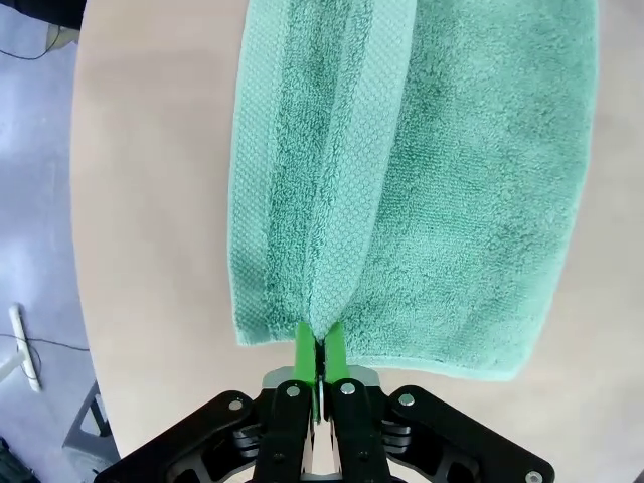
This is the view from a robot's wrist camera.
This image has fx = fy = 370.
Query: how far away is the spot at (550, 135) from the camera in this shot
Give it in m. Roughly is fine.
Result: 0.16 m.
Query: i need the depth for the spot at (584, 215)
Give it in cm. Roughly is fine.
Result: 17 cm.
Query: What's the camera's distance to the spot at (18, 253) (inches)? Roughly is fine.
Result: 46 in.
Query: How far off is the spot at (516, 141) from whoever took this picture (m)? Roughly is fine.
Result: 0.16 m.
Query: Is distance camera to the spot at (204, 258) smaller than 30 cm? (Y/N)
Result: Y.
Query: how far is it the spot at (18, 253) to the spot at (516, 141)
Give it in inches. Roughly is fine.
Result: 67 in.
